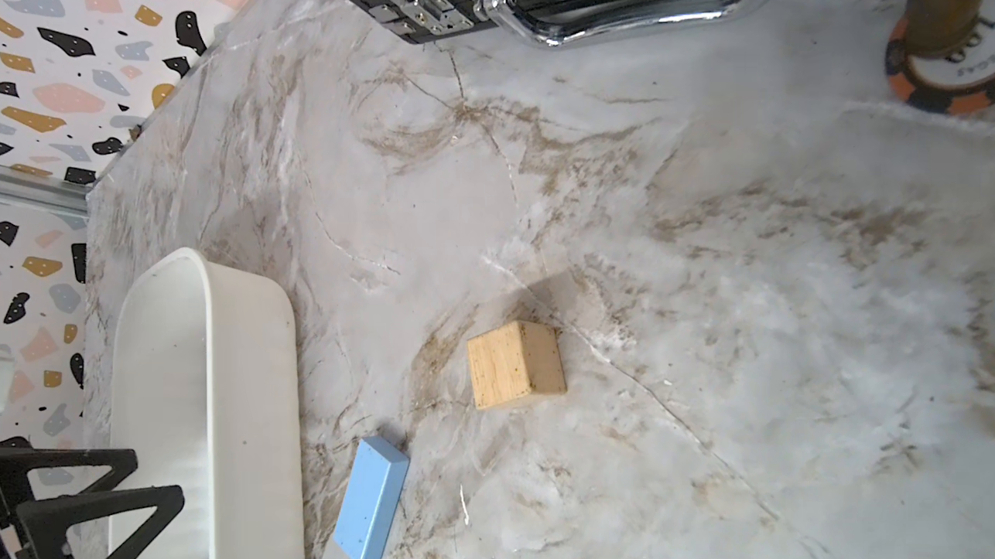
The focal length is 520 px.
If a tool must reach the wooden cube at x=512, y=356 from the side facing the poker chip at x=961, y=82, is that right or left, from the camera's view?
Right
If someone named the wrong side of the poker chip at x=961, y=82 for the wooden cube at x=512, y=356 from the camera's view, which side would the error say: right or left?
Right
When handing tools across in bottom-to-top image order, which of the wooden cube at x=512, y=356 or the poker chip at x=961, y=82 passes over first?
The wooden cube
